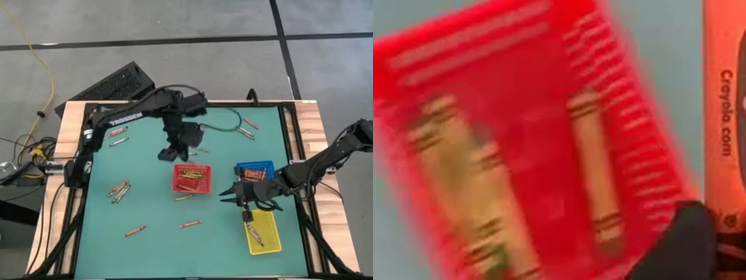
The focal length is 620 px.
- camera to the orange crayon near (726, 49) distance pls
(Unit: millimetres)
= 98
- How far does the camera sit from pixel (597, 37), in millimetres?
= 304
- What is the depth value of pixel (551, 19), in millimetres?
= 303
- Let me check the distance from the orange crayon near (726, 49) to pixel (626, 27). (Unit: millimetres)
= 249
